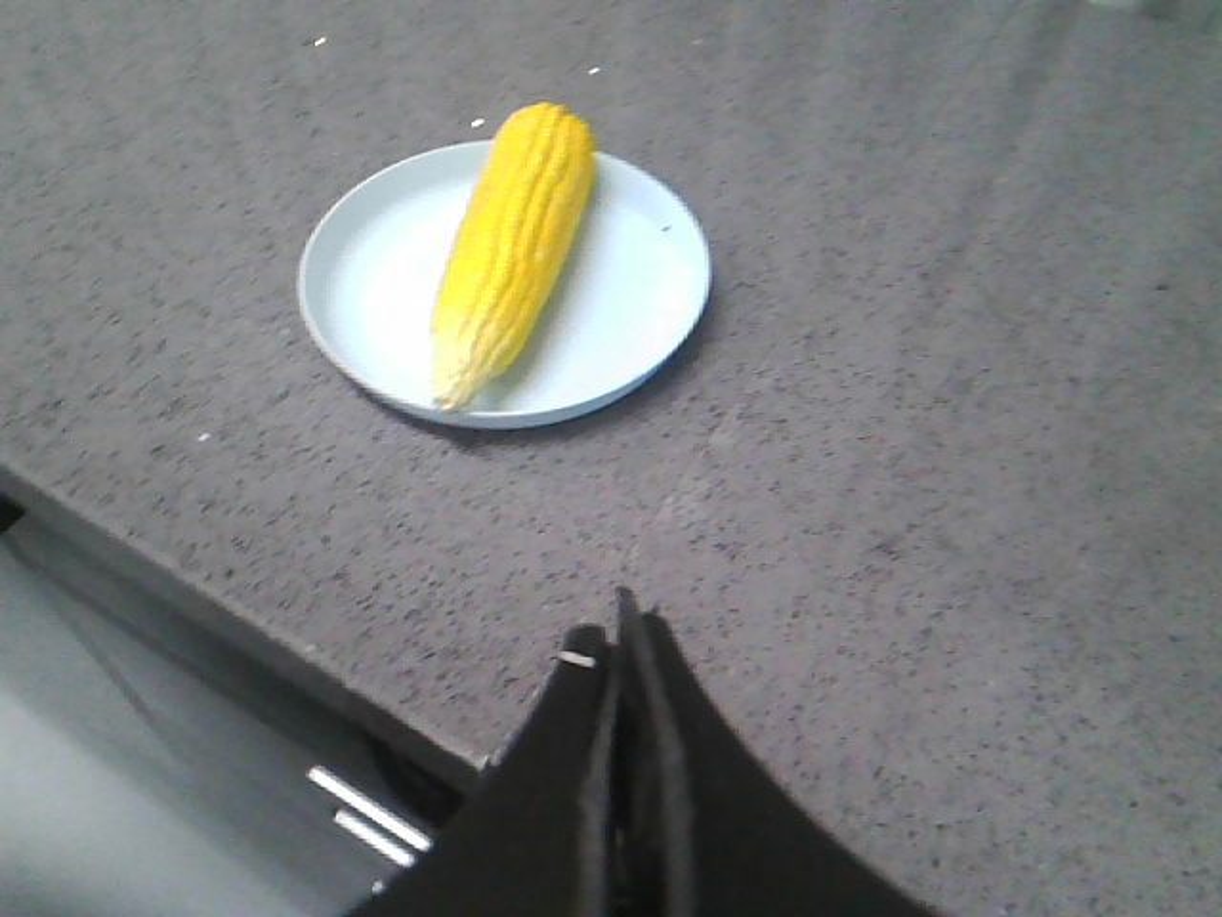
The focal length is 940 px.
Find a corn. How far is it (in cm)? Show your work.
Location: (531, 190)
Edges: (455, 239), (556, 277)
Span in pixels = √((556 - 455)² + (277 - 239)²) = 108 px
True span ≈ 4.6 cm
Distance from the camera = focal length · true span / span in pixels = 940 · 4.6 / 108 = 40.0 cm
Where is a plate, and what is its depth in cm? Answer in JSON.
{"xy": [631, 295], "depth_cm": 44.3}
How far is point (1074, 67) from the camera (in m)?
0.592
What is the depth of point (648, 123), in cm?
54.1
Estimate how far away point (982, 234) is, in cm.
48.7
